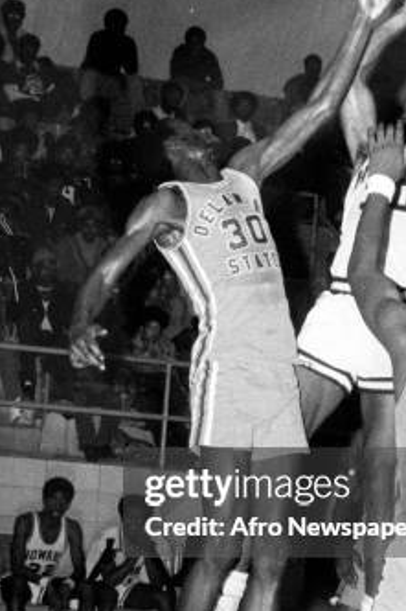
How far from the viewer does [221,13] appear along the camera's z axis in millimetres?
18044

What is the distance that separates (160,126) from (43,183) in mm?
1345

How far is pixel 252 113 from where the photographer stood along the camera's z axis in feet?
54.7

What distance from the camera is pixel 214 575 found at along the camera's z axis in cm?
741

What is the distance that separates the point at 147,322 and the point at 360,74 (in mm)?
6228

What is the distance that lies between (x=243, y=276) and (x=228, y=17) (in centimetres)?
1069

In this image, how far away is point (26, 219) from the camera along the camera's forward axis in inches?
572

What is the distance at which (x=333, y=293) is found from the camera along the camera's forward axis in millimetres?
7901

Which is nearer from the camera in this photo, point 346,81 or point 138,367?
point 346,81

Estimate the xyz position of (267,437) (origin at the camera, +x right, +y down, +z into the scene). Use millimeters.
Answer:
(259, 530, 7622)

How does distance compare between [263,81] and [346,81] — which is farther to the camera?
[263,81]

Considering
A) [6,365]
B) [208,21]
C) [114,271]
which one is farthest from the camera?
[208,21]

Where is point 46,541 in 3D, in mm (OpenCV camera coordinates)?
(-1077, 1628, 13036)

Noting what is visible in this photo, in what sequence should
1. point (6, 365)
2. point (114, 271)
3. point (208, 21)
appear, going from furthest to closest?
point (208, 21), point (6, 365), point (114, 271)

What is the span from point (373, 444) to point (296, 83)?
9579mm

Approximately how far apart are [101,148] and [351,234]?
25.5 ft

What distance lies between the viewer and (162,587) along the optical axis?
1302 cm

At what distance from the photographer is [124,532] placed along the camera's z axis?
13.5 meters

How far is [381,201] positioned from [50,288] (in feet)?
26.4

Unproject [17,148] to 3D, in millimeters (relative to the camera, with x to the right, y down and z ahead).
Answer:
(-1496, -1266, 15254)

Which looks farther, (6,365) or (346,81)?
(6,365)

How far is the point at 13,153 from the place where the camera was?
49.8ft

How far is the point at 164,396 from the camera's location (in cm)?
1392
